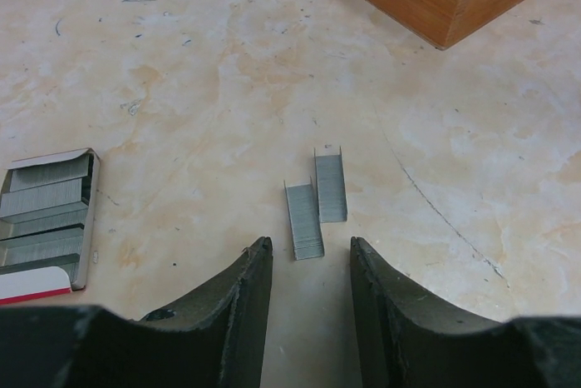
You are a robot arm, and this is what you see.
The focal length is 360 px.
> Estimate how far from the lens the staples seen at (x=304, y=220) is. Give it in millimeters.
161 mm
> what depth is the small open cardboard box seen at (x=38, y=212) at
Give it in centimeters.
16.0 cm
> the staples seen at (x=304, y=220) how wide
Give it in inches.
0.5 in
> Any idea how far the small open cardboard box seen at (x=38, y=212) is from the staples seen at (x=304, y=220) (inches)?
4.7 in
